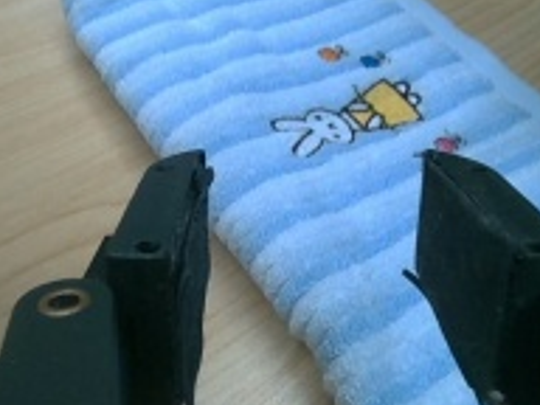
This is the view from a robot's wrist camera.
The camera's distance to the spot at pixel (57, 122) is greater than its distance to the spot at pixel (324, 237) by five centimetres.
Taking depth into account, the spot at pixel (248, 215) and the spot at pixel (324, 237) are two centimetres apart.
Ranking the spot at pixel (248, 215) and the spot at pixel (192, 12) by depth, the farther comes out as the spot at pixel (192, 12).
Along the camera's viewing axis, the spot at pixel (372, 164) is twenty centimetres out.
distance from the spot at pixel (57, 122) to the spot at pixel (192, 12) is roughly seven centimetres
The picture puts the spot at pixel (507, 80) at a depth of twenty-three centimetres.
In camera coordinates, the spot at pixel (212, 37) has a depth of twenty-three centimetres.
